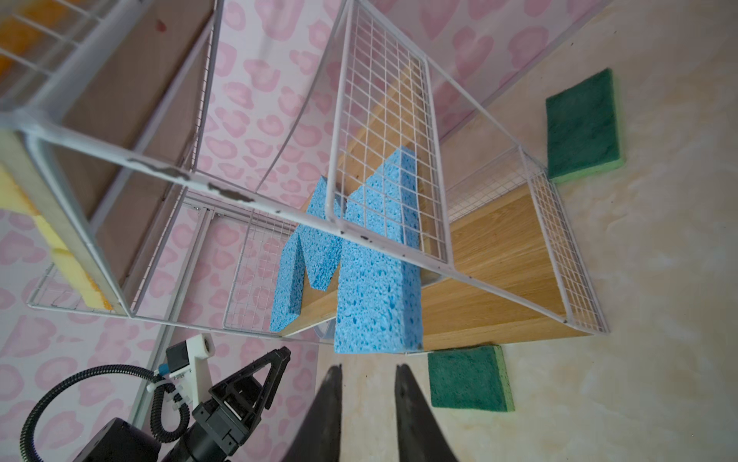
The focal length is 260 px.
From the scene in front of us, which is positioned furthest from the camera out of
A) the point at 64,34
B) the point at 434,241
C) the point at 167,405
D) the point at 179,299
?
the point at 179,299

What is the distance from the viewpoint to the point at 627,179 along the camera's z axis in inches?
11.25

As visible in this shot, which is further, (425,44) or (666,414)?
(425,44)

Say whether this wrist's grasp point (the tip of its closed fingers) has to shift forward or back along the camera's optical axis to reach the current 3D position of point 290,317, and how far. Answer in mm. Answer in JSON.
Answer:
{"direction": "forward", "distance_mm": 237}

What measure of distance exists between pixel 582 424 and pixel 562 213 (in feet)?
0.709

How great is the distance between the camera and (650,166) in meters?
0.273

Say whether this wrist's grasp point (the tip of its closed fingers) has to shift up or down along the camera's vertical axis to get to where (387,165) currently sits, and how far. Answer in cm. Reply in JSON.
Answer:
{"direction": "up", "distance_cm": 9.2}

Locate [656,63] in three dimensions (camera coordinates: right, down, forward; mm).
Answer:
(330, -179, 293)

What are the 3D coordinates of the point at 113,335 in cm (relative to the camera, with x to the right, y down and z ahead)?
(-59.4, 22.6, 60.4)

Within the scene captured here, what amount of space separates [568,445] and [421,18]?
21.60 inches

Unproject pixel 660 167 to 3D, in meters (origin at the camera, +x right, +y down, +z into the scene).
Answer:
(0.304, -0.063, 0.266)

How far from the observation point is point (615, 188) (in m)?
0.293

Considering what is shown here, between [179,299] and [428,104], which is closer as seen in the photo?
[428,104]

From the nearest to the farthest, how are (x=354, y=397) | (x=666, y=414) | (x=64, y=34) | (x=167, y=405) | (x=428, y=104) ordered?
(x=64, y=34)
(x=428, y=104)
(x=666, y=414)
(x=167, y=405)
(x=354, y=397)

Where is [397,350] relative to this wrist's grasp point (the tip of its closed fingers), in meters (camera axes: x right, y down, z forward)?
(0.015, 0.003, 0.030)

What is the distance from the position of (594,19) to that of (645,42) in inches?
3.58

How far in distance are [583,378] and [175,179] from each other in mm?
380

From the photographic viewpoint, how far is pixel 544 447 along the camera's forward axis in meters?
0.283

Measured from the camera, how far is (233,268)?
80.6 centimetres

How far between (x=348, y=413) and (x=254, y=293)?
44.0cm

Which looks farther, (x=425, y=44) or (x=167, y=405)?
(x=425, y=44)

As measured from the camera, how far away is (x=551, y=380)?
293 millimetres

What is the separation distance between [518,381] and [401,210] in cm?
30.7

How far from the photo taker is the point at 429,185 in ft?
0.523

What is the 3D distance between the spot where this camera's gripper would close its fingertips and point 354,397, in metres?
0.564

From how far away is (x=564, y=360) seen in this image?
0.948 feet

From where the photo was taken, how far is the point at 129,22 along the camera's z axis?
91 millimetres
